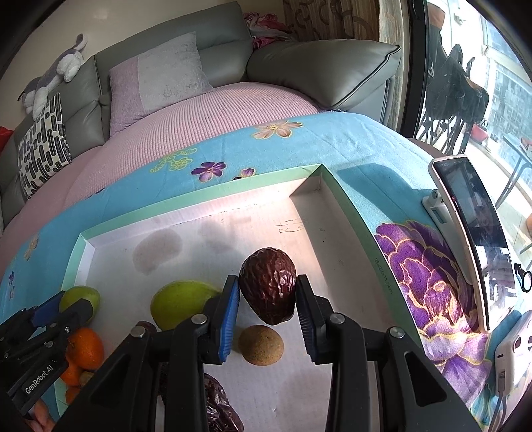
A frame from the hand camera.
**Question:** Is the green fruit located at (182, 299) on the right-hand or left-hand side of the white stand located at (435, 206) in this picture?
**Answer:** left

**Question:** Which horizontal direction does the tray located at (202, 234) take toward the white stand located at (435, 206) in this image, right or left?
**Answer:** right

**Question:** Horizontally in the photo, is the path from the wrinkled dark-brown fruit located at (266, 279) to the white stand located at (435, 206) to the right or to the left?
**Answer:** right

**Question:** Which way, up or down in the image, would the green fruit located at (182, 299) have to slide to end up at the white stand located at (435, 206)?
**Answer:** up

